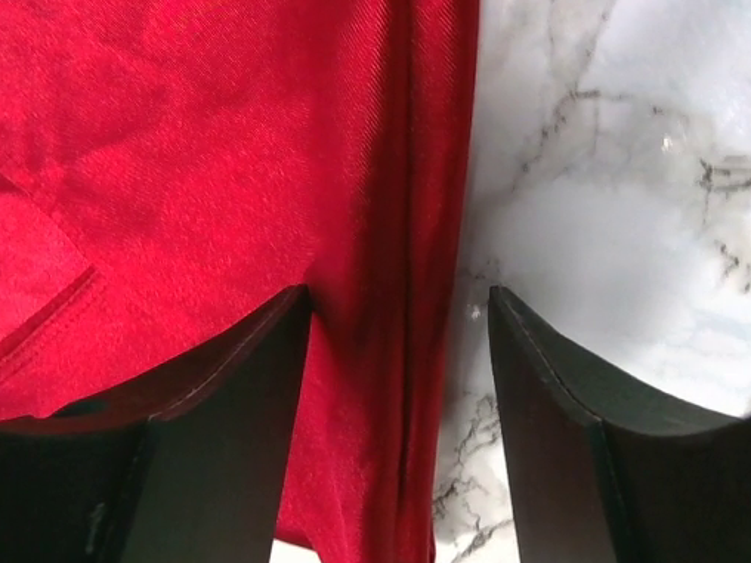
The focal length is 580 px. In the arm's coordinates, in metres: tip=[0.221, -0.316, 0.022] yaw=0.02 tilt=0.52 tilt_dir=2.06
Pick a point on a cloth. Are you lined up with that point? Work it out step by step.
Cloth: at (209, 65)
Spot straight below the gripper: (397, 301)
Gap right in the image ≈ -0.047 m
Gap up in the image ≈ 0.057 m
Image right, in the arm's axes = (cos(yaw), sin(yaw)) = (cos(0.02), sin(0.02)) = (1.000, 0.020)
Image up, in the arm's axes = (-sin(yaw), cos(yaw)) = (-0.020, 1.000)
Move = gap right · image right + gap up · image up = -0.047 · (1.000, 0.020) + 0.057 · (-0.020, 1.000) = (-0.048, 0.056) m
New position = tip + move = (0.221, -0.316) + (-0.048, 0.056) = (0.173, -0.260) m
Length of the move = √((-0.048)² + 0.056²) = 0.074 m
Lined up (within 0.02 m)? 0.074 ≥ 0.02, so no
